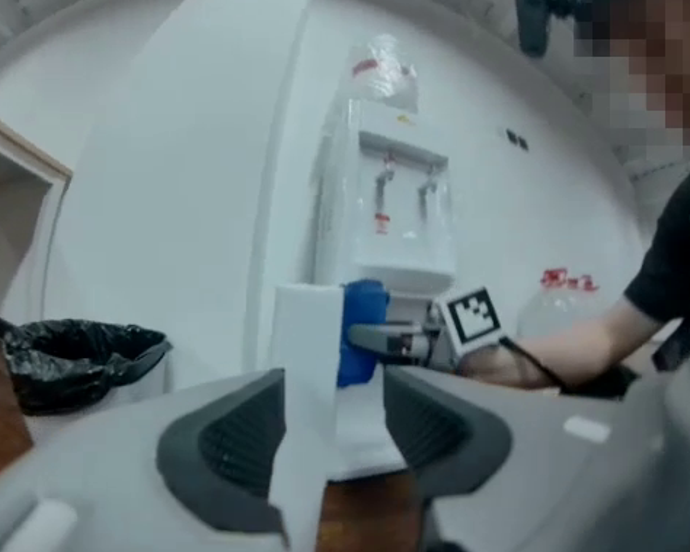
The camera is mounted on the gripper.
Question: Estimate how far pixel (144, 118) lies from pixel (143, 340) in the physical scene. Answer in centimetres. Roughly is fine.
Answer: Best guess: 52 centimetres.

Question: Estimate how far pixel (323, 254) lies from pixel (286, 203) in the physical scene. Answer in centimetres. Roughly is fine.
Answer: Best guess: 26 centimetres.

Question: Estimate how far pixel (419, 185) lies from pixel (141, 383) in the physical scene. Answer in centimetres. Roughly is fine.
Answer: Best guess: 65 centimetres.

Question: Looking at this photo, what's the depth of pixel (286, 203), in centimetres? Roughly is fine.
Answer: Pixel (286, 203) sits about 65 centimetres away.

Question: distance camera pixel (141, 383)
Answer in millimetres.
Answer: Approximately 212 millimetres.

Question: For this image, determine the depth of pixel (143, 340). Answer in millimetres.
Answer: That's 297 millimetres.

